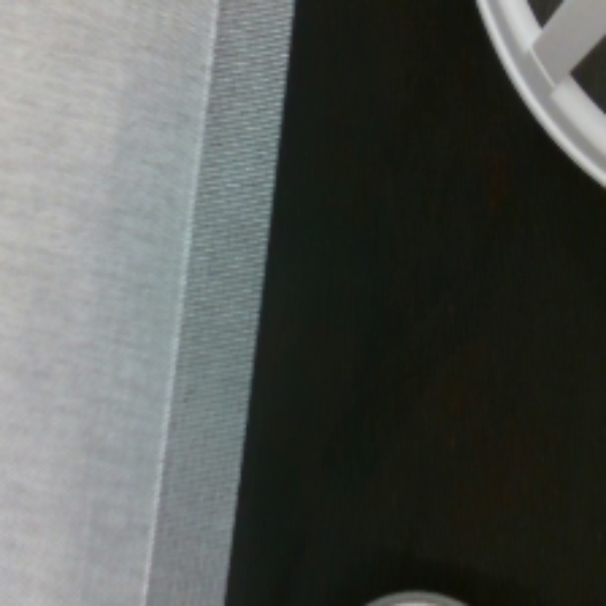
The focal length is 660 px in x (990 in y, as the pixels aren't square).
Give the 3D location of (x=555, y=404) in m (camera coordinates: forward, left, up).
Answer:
(0.368, -0.134, -0.037)

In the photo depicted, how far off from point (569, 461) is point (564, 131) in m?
0.119

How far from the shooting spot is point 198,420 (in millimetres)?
363

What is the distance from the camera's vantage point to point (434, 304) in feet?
1.207

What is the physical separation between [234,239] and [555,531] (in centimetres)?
20.6

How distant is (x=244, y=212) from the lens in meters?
0.367

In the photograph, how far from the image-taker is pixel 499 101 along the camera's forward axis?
0.372m

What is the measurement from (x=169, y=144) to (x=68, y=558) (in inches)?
6.23

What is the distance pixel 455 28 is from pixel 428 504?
17.7cm

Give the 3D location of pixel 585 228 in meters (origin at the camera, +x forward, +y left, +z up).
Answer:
(0.371, -0.151, 0.028)

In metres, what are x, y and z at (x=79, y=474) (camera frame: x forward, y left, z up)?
(0.361, 0.125, -0.061)

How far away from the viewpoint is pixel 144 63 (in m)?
0.369

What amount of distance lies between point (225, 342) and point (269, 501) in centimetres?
6.3

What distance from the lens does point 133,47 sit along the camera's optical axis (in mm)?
369

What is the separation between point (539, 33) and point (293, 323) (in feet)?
0.528

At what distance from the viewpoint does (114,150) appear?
0.367m

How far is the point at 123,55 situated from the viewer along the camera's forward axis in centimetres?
36.9

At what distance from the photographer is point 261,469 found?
362mm
